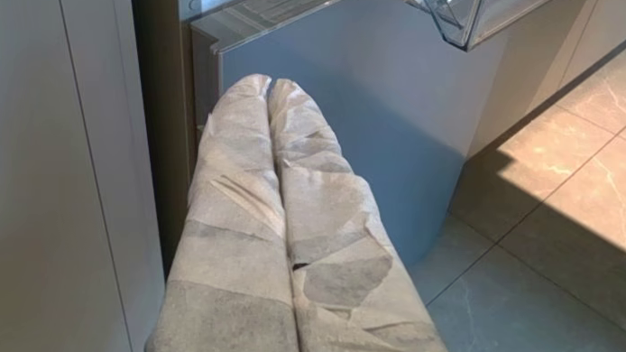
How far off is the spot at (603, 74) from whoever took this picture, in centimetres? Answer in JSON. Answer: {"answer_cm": 192.2}
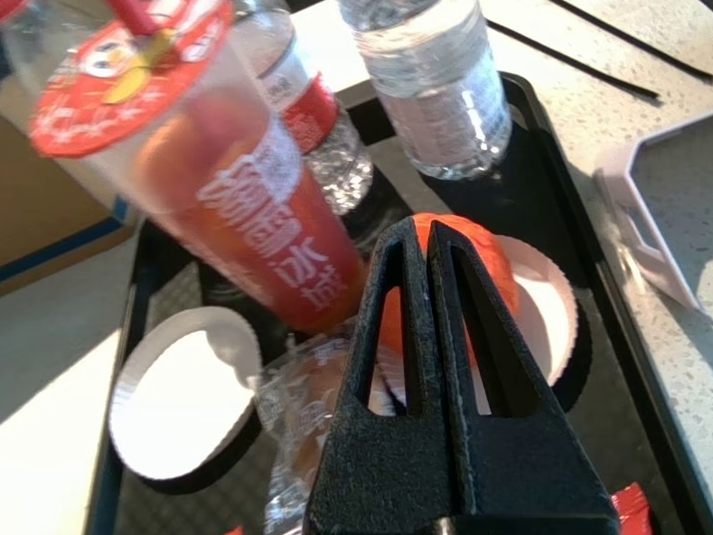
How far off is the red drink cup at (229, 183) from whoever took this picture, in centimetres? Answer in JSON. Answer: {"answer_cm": 23.6}
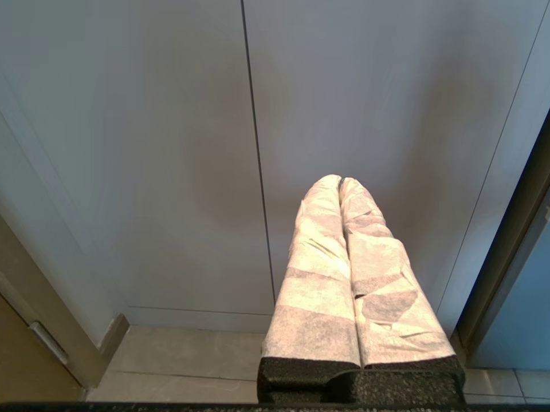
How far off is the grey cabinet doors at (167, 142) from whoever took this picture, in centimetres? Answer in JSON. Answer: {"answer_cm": 76.6}
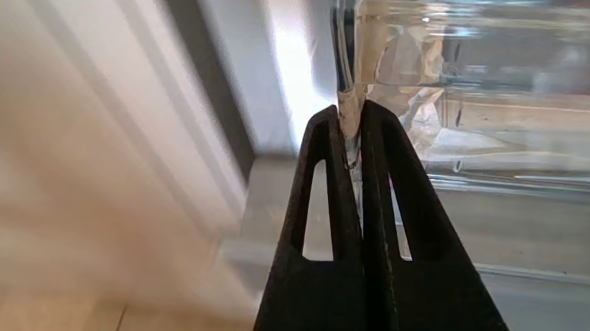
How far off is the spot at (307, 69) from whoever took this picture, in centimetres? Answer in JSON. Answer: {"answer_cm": 23.7}
